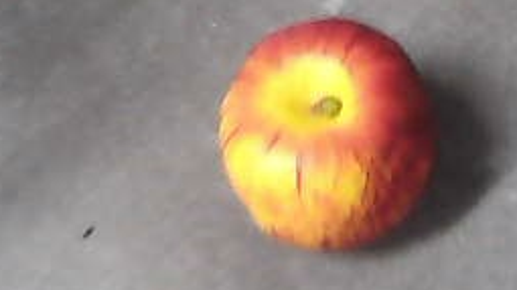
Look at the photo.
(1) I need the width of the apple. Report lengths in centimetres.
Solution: 6.8 centimeters
